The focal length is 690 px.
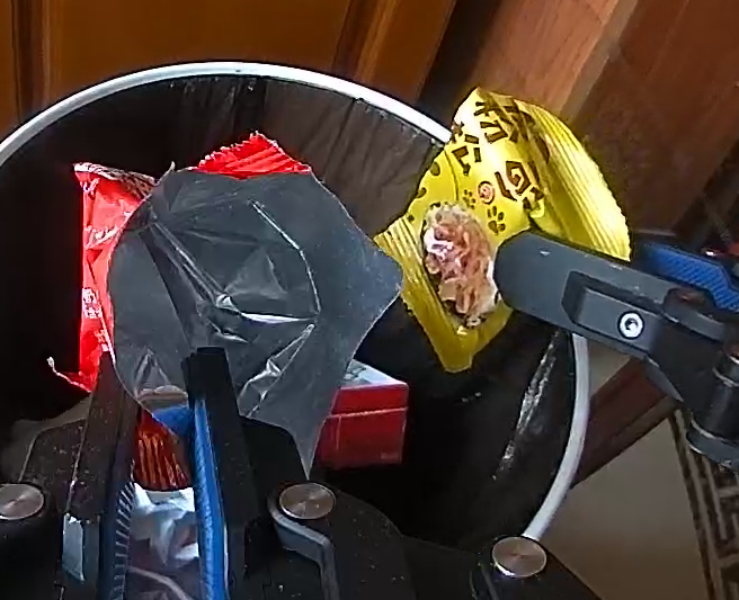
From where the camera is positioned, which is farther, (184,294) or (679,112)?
(679,112)

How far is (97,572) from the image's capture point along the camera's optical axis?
0.236ft

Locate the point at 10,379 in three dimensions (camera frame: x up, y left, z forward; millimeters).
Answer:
(-27, 107, 191)

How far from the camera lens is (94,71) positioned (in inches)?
22.81

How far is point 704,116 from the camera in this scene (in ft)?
1.885

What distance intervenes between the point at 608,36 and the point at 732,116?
181 millimetres

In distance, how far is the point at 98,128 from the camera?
0.726 feet

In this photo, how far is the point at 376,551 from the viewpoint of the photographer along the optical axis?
0.078 m

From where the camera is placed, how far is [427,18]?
59.8 centimetres

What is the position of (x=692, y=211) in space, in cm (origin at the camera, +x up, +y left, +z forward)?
(7.7, -34.9, 68.0)

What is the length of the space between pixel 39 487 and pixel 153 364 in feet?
0.090

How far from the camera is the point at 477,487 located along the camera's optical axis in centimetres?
23.5

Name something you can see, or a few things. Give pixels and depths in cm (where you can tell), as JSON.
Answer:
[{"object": "packet", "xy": [514, 221], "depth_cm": 16.2}, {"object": "crumpled wrapper", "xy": [246, 287]}]

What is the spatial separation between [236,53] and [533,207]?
50.5 centimetres

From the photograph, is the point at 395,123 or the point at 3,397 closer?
the point at 3,397

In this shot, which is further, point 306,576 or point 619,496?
point 619,496

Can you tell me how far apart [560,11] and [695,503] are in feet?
2.211

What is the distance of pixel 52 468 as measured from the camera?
0.276ft
